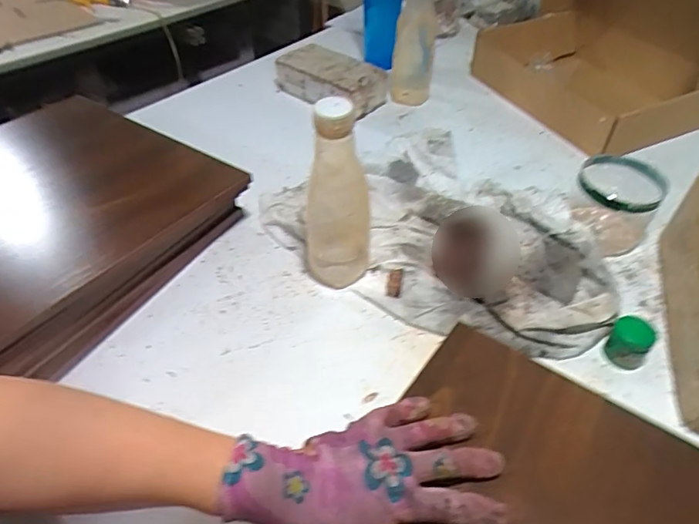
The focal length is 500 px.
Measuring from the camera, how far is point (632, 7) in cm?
93.2

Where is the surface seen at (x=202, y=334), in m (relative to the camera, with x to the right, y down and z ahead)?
(-0.172, 0.084, 0.584)

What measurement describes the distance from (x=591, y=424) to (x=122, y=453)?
0.357 m

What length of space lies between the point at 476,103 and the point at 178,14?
4.630ft

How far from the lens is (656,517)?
362mm

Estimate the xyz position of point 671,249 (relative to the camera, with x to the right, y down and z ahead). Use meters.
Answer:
(0.411, -0.016, 0.639)

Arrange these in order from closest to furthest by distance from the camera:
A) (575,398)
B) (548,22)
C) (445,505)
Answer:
(445,505) < (575,398) < (548,22)

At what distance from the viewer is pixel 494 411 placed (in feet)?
1.359

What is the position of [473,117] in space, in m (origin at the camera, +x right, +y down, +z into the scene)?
(0.230, -0.268, 0.929)

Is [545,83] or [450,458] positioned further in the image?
[545,83]

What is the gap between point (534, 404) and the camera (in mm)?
423

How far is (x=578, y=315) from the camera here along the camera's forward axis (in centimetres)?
54.7

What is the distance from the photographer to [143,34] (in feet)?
5.891

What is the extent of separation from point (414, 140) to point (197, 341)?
518mm

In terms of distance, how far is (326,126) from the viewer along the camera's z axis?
483mm

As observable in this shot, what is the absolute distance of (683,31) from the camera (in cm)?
88.7

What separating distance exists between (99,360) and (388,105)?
0.691 meters

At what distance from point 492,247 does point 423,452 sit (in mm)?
292

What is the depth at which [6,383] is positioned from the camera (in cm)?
32.2

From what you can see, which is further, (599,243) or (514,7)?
(514,7)

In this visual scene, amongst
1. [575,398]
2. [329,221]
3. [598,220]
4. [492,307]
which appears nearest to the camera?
[575,398]

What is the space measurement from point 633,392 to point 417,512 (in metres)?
0.317

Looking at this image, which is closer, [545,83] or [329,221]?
[329,221]
